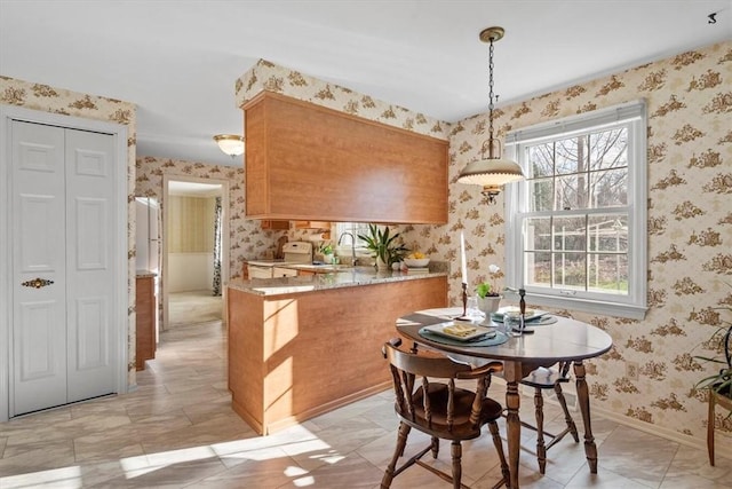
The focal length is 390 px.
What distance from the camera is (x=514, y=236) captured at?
353cm

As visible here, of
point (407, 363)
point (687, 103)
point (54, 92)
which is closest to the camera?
point (407, 363)

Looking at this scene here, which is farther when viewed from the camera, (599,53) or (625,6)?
(599,53)

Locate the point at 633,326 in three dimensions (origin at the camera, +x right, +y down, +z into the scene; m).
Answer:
(1.92, 0.59, 2.79)

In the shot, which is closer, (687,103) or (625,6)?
(625,6)

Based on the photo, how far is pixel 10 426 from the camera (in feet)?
9.03

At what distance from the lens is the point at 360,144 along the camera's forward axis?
3338mm

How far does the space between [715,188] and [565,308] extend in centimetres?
126

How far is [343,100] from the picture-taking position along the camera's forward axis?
3145 mm

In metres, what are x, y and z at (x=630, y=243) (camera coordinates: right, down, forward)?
(1.94, -0.01, 2.84)

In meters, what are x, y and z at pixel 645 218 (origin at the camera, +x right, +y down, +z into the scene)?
(1.98, -0.19, 2.74)

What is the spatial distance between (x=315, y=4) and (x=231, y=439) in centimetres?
268

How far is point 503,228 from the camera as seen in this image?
11.8 feet

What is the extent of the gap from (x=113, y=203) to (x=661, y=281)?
427cm

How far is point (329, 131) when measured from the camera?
3090 millimetres

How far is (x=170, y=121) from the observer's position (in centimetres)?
400

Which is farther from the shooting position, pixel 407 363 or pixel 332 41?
pixel 332 41

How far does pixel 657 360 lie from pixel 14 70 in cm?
496

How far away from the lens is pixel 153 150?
5.14 metres

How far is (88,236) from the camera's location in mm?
3188

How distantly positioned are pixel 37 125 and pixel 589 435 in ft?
14.3

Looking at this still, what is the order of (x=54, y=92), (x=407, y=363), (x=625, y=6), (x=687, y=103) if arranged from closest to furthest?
(x=407, y=363) → (x=625, y=6) → (x=687, y=103) → (x=54, y=92)

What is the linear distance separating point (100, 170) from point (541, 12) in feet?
11.2
